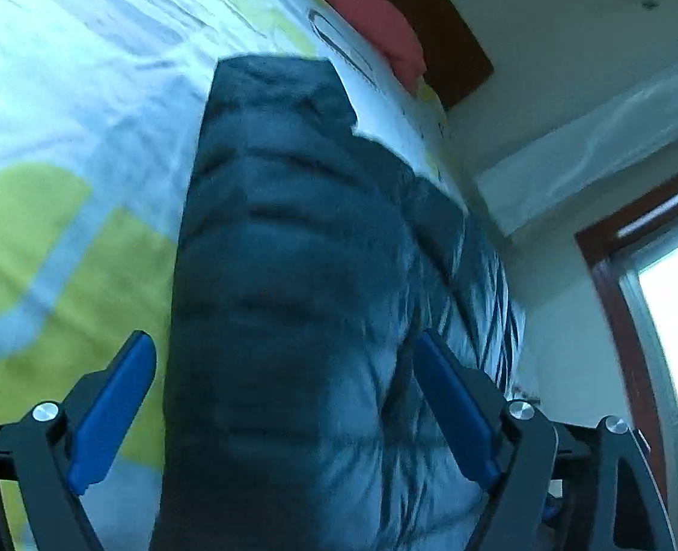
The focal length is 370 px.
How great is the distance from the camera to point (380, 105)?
660 millimetres

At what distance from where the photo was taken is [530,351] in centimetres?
88.7

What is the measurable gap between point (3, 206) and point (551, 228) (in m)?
1.186

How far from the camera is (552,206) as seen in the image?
0.828m

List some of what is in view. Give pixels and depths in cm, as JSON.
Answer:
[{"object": "wooden headboard", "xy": [437, 24], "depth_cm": 121.2}]

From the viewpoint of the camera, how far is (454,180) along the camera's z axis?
97.4 cm

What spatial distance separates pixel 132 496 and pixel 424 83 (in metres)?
1.506

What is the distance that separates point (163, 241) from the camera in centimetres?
17.3

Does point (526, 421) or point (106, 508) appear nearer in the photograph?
point (526, 421)

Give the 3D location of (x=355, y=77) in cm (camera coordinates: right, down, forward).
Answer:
(4.0, -36.3, 61.9)

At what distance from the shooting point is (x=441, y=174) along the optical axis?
85.6 cm

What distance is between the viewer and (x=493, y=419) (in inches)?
3.04

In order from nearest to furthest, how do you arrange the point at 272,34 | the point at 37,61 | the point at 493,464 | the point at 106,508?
the point at 493,464 → the point at 106,508 → the point at 37,61 → the point at 272,34

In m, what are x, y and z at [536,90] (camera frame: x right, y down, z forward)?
(0.885, -0.758, 1.299)

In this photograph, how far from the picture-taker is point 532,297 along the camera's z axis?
0.955 metres

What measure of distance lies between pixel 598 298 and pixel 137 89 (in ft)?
3.421

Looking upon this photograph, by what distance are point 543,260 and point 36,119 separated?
3.717 feet

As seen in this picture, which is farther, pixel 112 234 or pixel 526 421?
pixel 112 234
